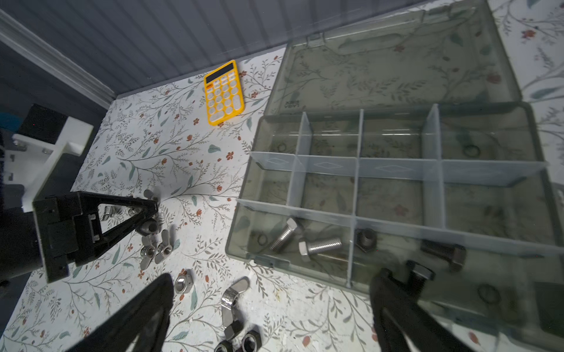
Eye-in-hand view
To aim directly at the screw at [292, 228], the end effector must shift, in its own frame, down.
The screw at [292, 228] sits 0.16 meters from the gripper's fingertips.
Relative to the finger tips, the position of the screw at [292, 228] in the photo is higher.
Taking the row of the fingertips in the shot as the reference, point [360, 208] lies above it.
